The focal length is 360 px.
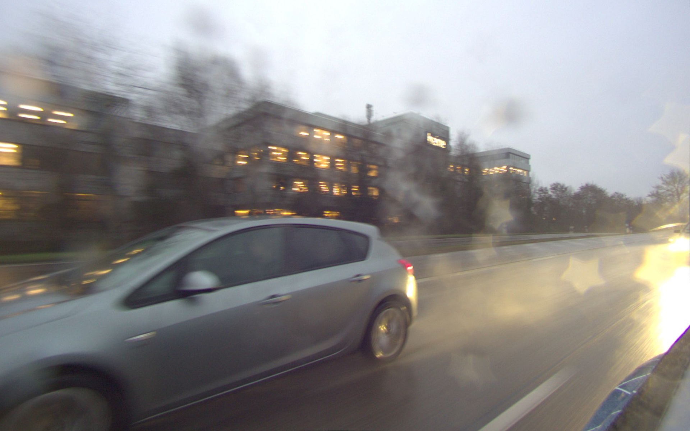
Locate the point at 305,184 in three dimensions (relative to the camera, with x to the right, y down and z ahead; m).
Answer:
(-2.64, -1.92, 26.80)

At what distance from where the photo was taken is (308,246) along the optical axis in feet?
11.4

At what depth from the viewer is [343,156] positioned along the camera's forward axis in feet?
113

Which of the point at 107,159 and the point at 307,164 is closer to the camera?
the point at 107,159

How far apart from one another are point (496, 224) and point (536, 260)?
159 feet

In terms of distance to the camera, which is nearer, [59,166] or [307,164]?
[59,166]

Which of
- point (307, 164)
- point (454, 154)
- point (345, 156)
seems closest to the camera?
point (307, 164)

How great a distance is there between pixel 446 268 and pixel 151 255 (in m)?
8.18

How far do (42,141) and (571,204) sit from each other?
8327 cm

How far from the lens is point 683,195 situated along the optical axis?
60961 millimetres

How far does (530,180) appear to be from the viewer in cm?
5688

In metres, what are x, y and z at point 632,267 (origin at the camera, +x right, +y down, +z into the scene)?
(8.42, 1.55, 10.29)

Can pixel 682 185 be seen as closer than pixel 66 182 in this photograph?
No

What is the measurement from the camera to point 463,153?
4672cm

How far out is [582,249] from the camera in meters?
15.4

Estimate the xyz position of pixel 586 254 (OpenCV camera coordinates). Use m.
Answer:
(9.52, 1.60, 13.78)

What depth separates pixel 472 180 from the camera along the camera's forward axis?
4901 cm

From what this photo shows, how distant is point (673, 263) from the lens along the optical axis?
11092 millimetres

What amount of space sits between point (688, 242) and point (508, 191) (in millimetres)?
46317

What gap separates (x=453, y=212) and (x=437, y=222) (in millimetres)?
4300

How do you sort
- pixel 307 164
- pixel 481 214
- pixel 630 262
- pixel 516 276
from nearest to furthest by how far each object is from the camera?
1. pixel 516 276
2. pixel 630 262
3. pixel 307 164
4. pixel 481 214

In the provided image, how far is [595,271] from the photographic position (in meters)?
9.58

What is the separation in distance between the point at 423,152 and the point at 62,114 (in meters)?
28.4
